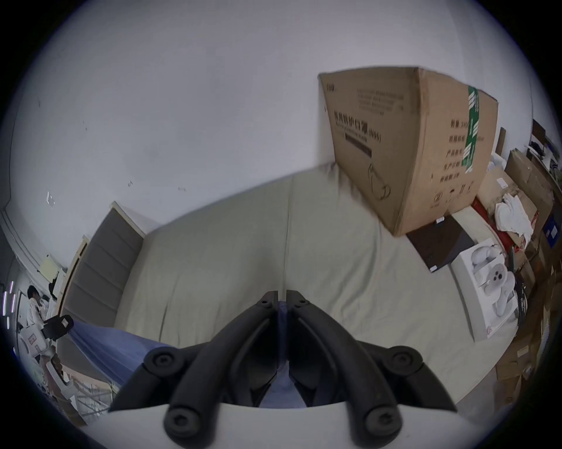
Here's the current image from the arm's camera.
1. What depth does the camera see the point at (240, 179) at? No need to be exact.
0.91 meters
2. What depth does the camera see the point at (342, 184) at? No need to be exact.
0.73 meters
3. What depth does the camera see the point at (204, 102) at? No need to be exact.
0.59 meters
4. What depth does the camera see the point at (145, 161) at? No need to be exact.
0.71 meters
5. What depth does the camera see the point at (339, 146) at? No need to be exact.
0.75 meters
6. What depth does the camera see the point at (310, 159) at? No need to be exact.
0.88 meters
